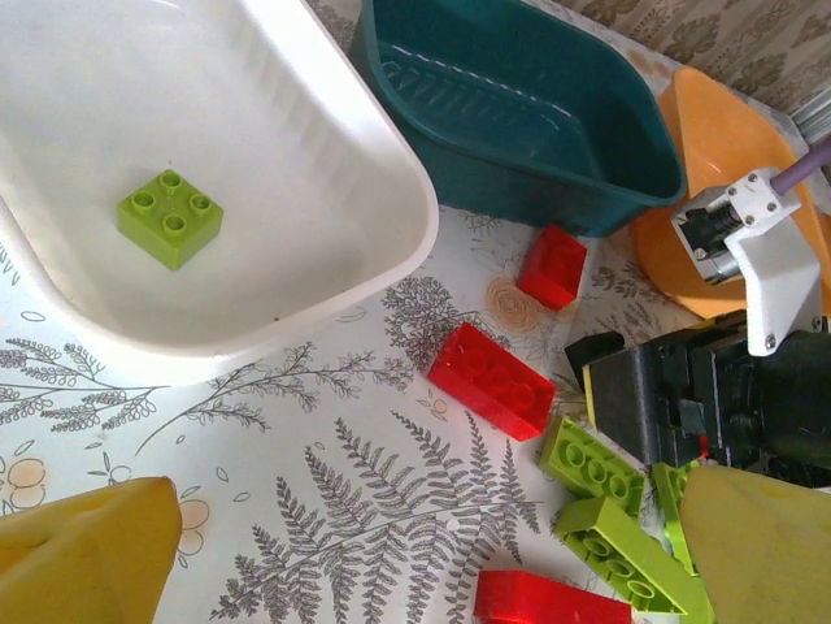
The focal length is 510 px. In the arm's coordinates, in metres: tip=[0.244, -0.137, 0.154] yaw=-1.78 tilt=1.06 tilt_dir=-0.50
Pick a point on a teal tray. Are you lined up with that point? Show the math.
Teal tray: at (520, 117)
Spot straight below the gripper: (269, 559)
Error right in the image ~ 0.152 m
Error up in the image ~ 0.331 m
Image right, in the arm's axes = (cos(yaw), sin(yaw)) = (cos(-1.78), sin(-1.78)) = (-0.208, -0.978)
Image up, in the arm's axes = (-sin(yaw), cos(yaw)) = (0.978, -0.208)
Move = error right * image right + error up * image up = 0.152 * (-0.208, -0.978) + 0.331 * (0.978, -0.208) = (0.292, -0.218) m
Target = tip + move = (0.244, -0.137) + (0.292, -0.218) = (0.536, -0.355) m
Distance to move = sqrt(0.292**2 + (-0.218)**2) = 0.364 m
Lined up (within 0.02 m)? 0.364 >= 0.02, so no
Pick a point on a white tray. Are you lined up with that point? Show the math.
White tray: at (391, 195)
Spot straight below the gripper: (269, 559)
Error right in the image ~ 0.027 m
Error up in the image ~ 0.163 m
Image right, in the arm's axes = (cos(yaw), sin(yaw)) = (cos(-1.78), sin(-1.78)) = (-0.208, -0.978)
Image up, in the arm's axes = (-sin(yaw), cos(yaw)) = (0.978, -0.208)
Move = error right * image right + error up * image up = 0.027 * (-0.208, -0.978) + 0.163 * (0.978, -0.208) = (0.154, -0.060) m
Target = tip + move = (0.244, -0.137) + (0.154, -0.060) = (0.398, -0.197) m
Distance to move = sqrt(0.154**2 + (-0.060)**2) = 0.165 m
Lined up (within 0.02 m)? 0.165 >= 0.02, so no
